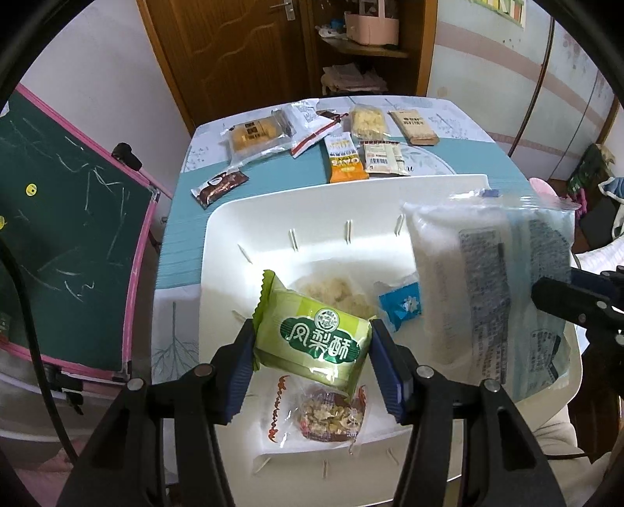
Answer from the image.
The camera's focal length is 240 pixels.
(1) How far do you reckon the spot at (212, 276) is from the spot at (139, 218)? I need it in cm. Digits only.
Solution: 49
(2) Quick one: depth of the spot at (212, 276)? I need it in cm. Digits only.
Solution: 18
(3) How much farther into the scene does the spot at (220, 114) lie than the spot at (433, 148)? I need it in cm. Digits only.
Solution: 93
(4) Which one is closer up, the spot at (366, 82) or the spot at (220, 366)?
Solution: spot at (220, 366)
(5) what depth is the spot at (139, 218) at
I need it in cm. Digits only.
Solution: 49
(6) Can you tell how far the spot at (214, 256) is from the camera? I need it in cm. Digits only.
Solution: 19
